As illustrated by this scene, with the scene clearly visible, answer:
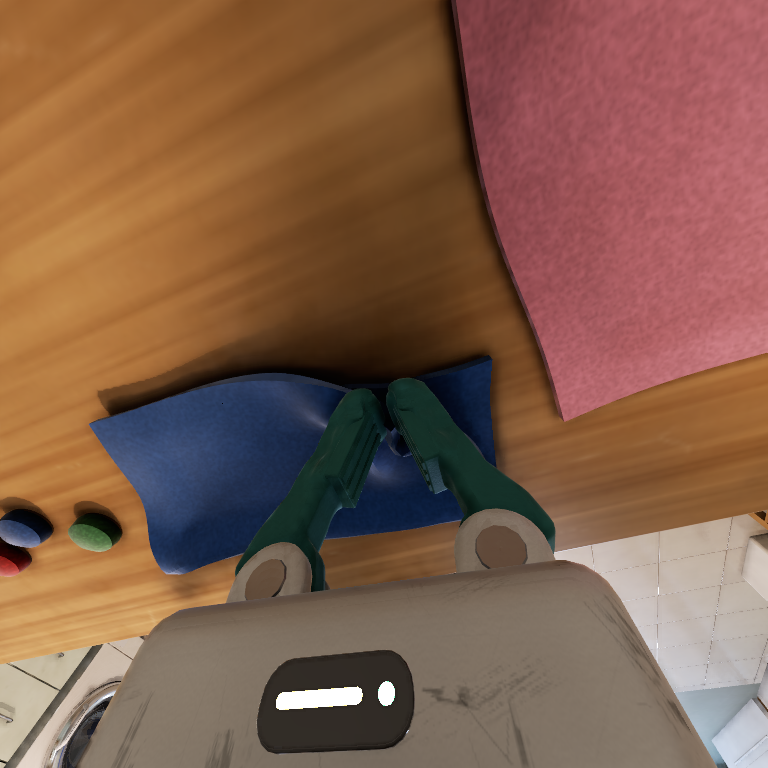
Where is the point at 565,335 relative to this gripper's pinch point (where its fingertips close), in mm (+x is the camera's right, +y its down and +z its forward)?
(81, -30, 13)

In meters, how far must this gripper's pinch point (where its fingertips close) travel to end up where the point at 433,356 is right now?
0.041

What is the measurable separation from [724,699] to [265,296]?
3.992 meters

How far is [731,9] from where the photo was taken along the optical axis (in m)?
0.091

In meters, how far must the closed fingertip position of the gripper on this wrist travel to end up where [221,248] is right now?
0.097

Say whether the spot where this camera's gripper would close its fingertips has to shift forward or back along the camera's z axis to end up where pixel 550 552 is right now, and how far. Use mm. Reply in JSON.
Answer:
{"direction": "back", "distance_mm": 68}

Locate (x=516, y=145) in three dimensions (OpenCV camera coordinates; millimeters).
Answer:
(47, -84, 106)

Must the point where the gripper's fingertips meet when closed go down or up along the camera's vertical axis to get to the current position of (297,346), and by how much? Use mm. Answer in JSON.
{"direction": "up", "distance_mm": 27}

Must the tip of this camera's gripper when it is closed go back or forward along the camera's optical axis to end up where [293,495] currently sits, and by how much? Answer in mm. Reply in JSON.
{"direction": "back", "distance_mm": 36}

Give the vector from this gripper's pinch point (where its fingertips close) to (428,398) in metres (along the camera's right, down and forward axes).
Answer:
(0.014, -0.003, -0.019)

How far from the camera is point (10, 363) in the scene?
156 mm

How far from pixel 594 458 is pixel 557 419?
38mm

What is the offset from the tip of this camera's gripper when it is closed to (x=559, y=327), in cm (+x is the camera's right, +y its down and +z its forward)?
(7.7, -3.4, 1.2)

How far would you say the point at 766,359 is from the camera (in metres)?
0.144

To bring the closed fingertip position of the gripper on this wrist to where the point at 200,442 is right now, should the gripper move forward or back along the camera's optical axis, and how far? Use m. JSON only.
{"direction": "forward", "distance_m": 0.040}

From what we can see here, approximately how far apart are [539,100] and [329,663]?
0.512ft

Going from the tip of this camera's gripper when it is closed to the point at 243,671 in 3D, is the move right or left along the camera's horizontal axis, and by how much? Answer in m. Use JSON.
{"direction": "left", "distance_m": 0.020}

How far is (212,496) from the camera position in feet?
0.596

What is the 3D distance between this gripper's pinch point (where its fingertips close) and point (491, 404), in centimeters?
6.7

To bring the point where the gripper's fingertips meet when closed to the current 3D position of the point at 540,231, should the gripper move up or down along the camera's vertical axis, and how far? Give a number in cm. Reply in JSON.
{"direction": "up", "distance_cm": 6.8}
